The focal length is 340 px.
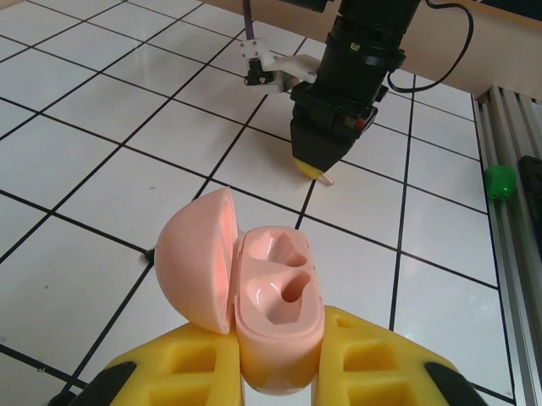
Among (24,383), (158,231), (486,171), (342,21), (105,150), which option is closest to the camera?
(24,383)

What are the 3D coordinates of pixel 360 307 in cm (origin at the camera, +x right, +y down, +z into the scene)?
(7.6, 8.6, 27.9)

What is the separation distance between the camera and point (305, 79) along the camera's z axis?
29.4cm

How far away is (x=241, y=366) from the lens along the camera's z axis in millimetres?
73

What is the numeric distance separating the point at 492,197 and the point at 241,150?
30.7cm

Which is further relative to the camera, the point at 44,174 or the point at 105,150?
the point at 105,150

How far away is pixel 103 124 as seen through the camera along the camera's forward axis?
36.2cm

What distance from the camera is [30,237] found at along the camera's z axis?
0.873ft

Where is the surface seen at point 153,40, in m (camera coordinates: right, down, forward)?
(-0.172, -0.245, 0.495)

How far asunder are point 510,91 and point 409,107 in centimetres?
25.5

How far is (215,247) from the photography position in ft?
0.23

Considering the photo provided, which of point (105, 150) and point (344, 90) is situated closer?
point (344, 90)

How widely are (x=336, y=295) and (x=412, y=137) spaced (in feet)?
0.90

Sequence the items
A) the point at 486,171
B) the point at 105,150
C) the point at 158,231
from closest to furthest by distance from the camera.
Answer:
the point at 158,231 → the point at 105,150 → the point at 486,171

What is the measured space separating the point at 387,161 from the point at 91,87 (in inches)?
14.49

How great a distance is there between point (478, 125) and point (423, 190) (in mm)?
223

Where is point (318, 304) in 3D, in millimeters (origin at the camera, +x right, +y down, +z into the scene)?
(11, 23, 76)

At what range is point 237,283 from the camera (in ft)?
0.27

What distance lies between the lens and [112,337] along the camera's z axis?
231 millimetres

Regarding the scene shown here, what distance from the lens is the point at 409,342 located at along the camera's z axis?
69mm

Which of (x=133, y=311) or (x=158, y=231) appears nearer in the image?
(x=133, y=311)

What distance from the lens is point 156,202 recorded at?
310mm

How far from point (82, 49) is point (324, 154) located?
1.214 ft
